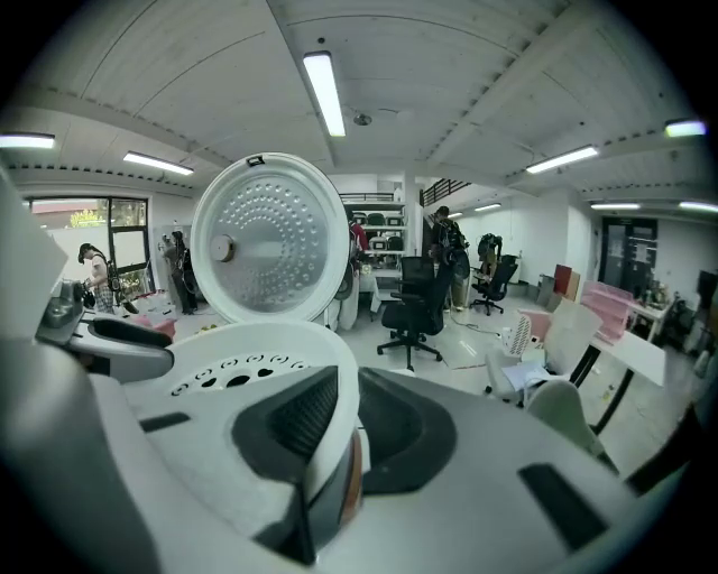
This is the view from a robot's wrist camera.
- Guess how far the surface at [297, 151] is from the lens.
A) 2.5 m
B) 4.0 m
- A
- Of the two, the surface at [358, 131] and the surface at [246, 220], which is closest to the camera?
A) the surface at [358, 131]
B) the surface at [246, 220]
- B
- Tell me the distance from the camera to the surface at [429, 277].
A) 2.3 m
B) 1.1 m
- A
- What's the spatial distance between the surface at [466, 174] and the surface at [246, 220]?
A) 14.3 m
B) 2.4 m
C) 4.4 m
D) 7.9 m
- C
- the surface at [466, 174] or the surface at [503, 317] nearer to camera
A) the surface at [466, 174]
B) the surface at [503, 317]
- B
